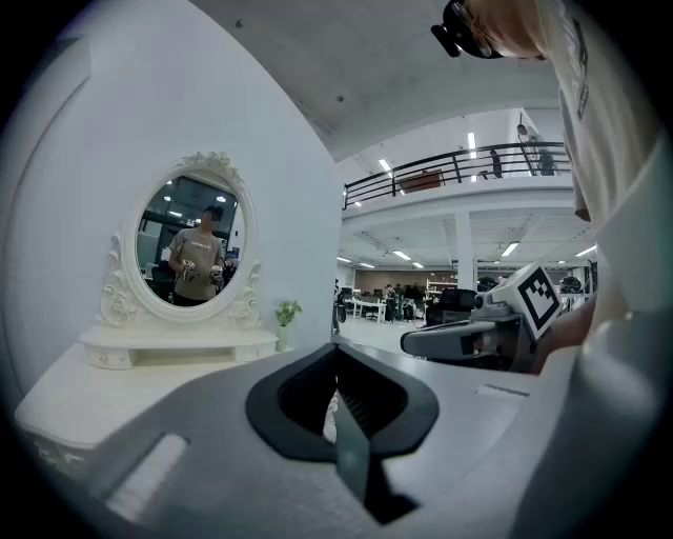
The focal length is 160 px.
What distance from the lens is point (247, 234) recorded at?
689 millimetres

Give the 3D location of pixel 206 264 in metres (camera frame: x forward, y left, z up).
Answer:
(0.580, 0.566, 0.011)

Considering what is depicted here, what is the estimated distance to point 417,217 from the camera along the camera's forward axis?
265.4 centimetres

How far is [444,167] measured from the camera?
2540mm

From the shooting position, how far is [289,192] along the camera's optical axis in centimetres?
87.0

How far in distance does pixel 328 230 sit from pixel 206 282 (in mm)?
844

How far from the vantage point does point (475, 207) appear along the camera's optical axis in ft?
6.364

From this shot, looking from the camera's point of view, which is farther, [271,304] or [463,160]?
[463,160]

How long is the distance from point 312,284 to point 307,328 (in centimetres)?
29.2

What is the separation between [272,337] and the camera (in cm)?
65.4

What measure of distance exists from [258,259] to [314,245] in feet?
1.358

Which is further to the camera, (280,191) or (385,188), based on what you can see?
(385,188)

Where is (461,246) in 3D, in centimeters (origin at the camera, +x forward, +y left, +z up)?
(208.5, -193.3, 31.9)

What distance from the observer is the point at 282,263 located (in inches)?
33.20

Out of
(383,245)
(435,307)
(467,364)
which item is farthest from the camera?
(383,245)

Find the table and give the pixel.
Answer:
[85, 395]

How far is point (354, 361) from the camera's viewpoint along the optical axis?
0.275ft

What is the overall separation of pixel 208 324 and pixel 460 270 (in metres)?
2.868
